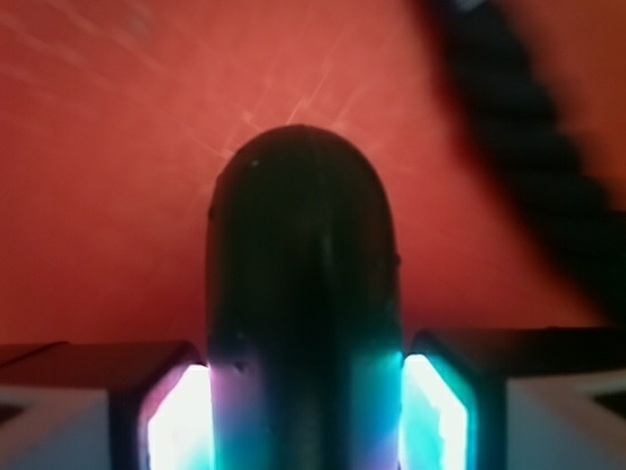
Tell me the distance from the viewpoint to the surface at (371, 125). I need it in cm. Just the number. 9.5
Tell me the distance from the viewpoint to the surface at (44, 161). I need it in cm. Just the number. 9.1
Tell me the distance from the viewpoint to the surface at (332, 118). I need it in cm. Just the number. 9.5
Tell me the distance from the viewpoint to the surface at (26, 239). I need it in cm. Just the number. 9.3
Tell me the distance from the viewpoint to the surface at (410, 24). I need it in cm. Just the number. 9.1
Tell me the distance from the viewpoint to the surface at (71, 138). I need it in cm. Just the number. 9.0
